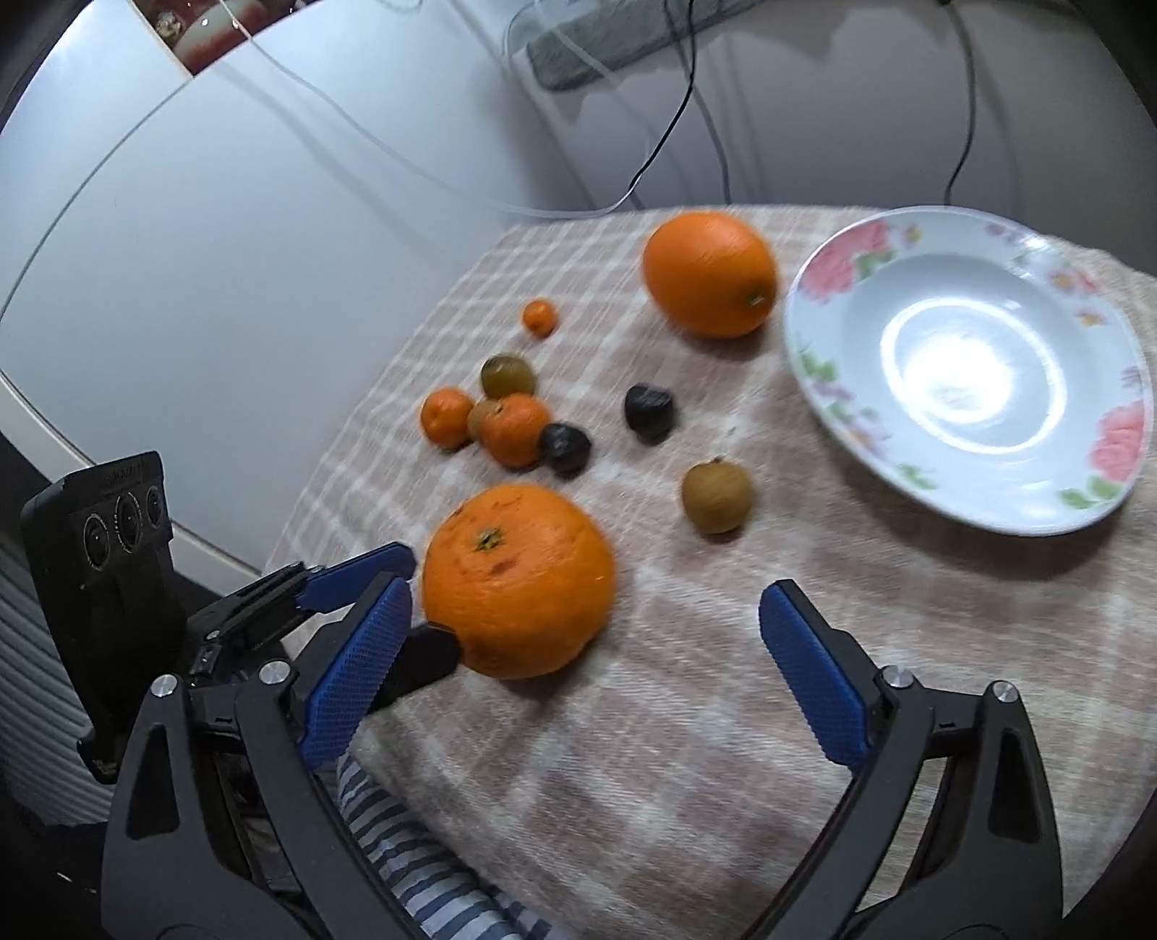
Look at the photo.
For the small brown fruit near (x=716, y=491) to get to the large orange near (x=520, y=569), it must be dragged across the image to the left.
Along the image's vertical axis, the white floral plate near (x=946, y=314) is displaced from the large orange near (x=520, y=569) in this direction: up.
With the white floral plate near (x=946, y=314) as the reference, the small brown fruit near (x=716, y=491) lies to the left in the picture.
For the white floral plate near (x=946, y=314) versus the small brown fruit near (x=716, y=491) in the camera frame, the vertical direction is up.
